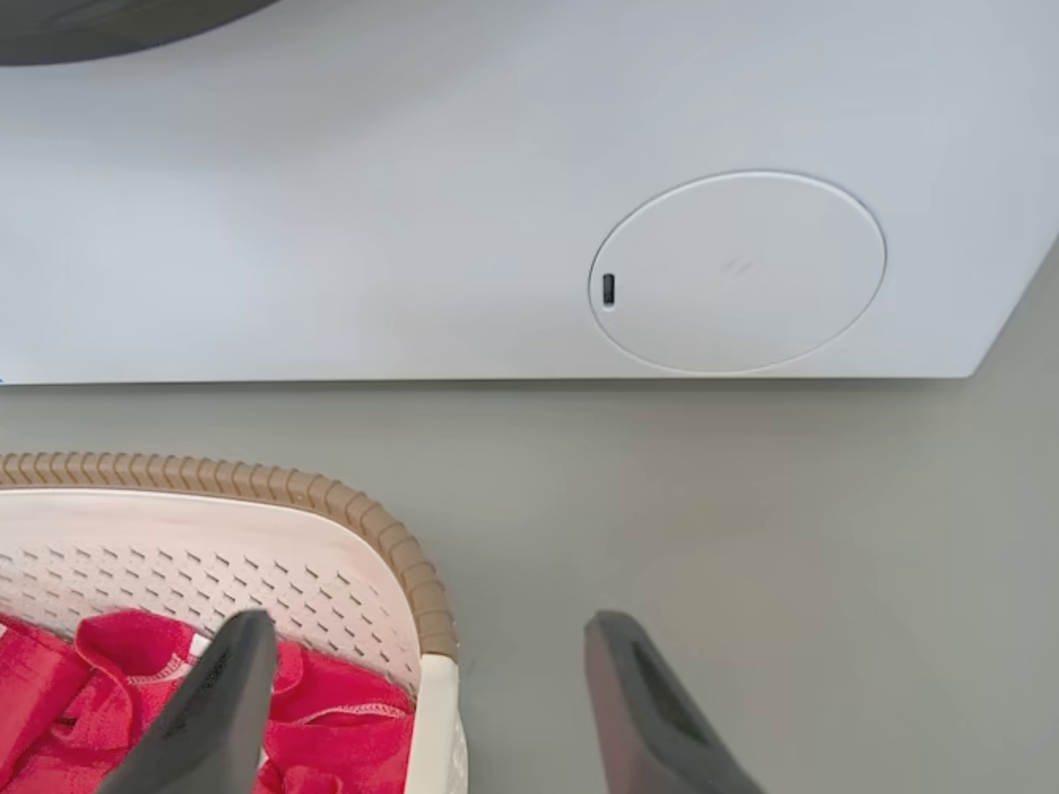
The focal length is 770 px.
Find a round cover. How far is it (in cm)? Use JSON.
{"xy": [738, 270], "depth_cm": 27.2}
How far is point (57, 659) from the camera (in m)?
0.344
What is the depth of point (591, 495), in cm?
37.5
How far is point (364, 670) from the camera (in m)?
0.330
